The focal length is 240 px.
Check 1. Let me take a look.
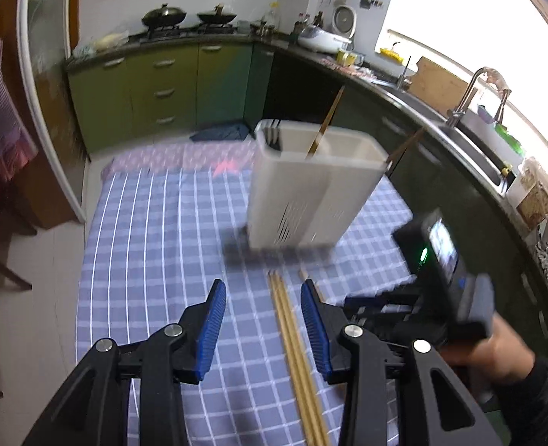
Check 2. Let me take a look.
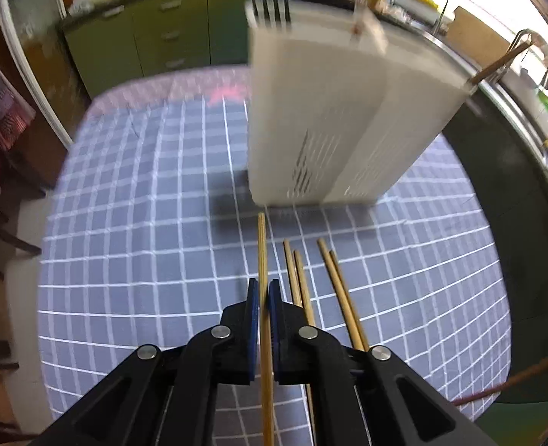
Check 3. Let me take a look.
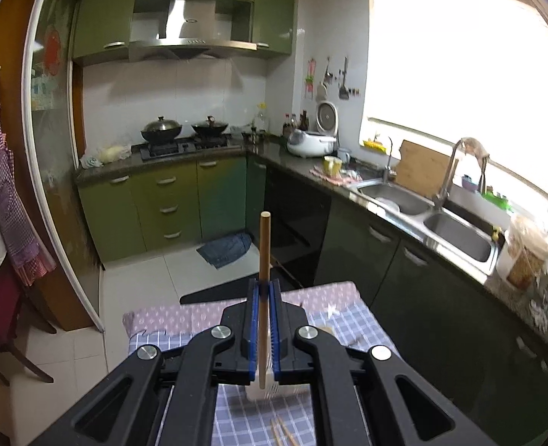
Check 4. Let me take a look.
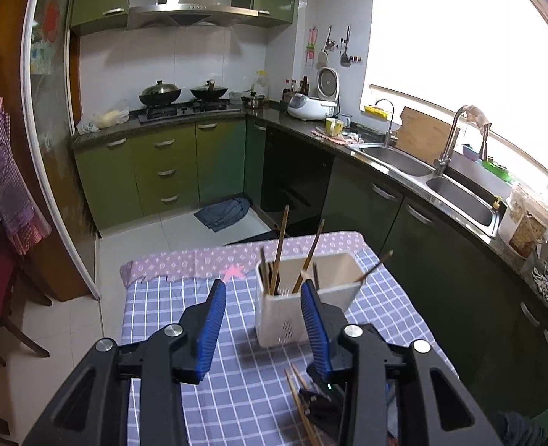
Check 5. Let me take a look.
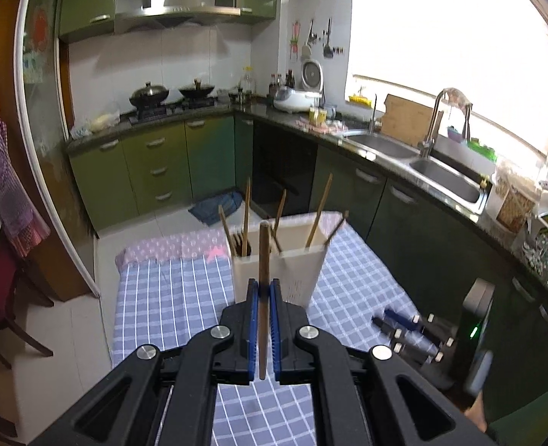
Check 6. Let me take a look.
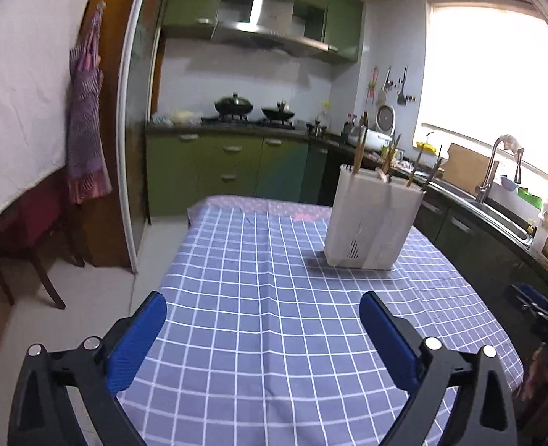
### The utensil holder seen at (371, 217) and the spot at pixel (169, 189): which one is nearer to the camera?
utensil holder seen at (371, 217)

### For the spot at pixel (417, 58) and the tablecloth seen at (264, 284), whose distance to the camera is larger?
spot at pixel (417, 58)

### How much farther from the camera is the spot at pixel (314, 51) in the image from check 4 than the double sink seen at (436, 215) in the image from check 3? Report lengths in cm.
57.6

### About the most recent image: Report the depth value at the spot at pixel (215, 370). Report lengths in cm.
19.1

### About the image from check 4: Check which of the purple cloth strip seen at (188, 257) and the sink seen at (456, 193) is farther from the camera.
sink

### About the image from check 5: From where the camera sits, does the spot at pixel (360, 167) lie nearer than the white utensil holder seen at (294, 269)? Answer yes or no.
No.

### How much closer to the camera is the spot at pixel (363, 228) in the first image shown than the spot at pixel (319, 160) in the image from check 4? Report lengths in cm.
77.6

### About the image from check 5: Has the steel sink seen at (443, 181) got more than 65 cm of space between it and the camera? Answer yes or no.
Yes.

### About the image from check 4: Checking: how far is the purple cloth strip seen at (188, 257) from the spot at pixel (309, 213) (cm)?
96.0

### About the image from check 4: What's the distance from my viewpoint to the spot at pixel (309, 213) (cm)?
136.7

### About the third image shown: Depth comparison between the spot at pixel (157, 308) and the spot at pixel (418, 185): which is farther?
spot at pixel (418, 185)

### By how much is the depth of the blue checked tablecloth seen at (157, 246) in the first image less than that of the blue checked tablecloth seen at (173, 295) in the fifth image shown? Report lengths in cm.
12.5

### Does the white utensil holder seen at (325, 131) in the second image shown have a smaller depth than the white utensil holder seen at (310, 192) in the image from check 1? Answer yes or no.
Yes.

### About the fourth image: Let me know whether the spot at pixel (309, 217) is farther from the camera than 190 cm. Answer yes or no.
No.

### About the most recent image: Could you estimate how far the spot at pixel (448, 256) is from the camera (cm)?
78.6

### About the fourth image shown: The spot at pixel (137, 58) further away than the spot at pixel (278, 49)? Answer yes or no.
No.

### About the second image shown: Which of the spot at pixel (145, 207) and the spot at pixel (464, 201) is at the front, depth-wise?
spot at pixel (145, 207)

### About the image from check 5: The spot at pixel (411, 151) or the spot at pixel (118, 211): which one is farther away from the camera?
spot at pixel (118, 211)

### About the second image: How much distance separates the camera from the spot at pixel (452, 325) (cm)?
18.5

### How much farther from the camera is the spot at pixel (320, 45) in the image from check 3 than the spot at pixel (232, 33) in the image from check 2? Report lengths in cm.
30.1

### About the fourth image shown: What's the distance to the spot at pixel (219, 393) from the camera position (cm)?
28.0

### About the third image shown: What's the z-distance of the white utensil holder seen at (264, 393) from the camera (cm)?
32.3

